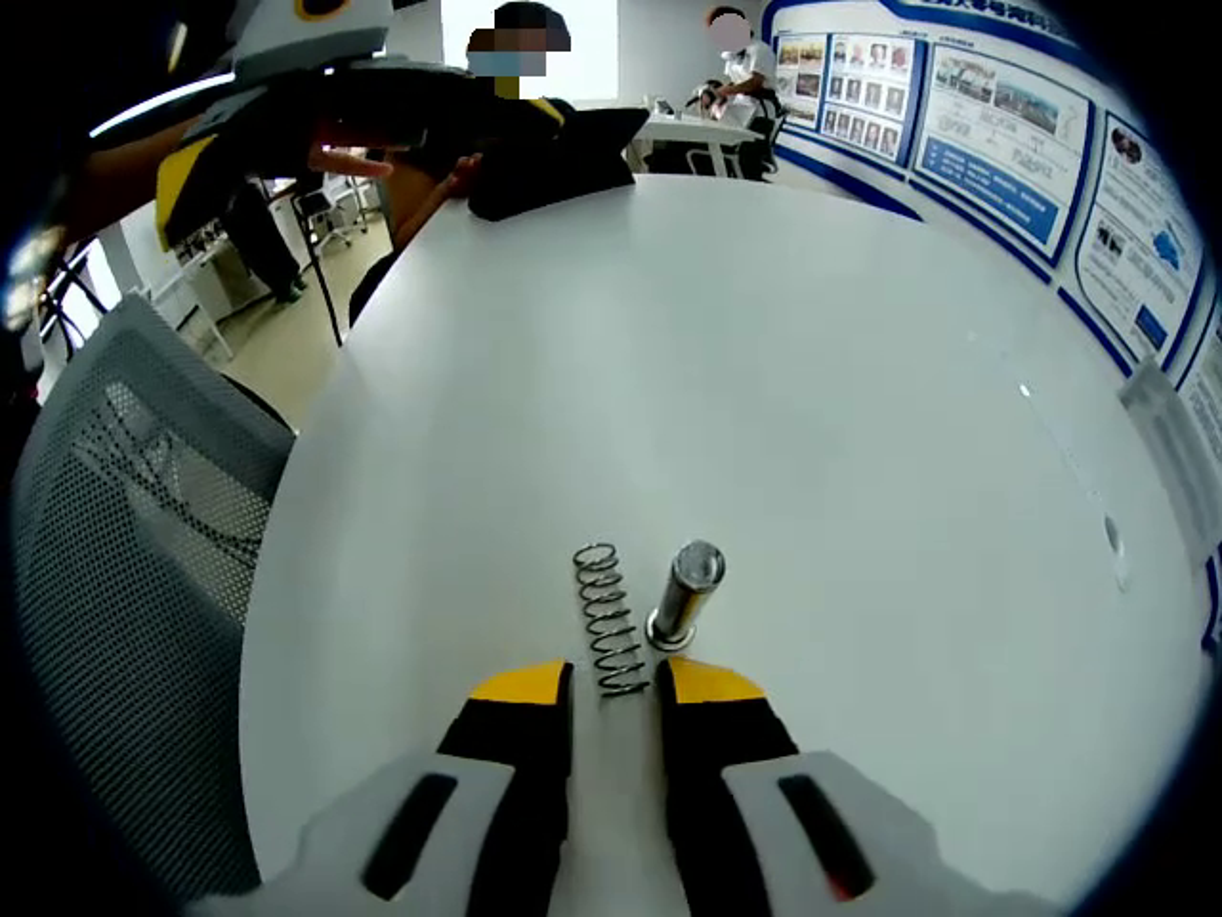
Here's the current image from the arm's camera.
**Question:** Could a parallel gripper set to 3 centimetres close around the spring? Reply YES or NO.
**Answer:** YES

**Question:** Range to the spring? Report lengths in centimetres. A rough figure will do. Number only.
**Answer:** 14

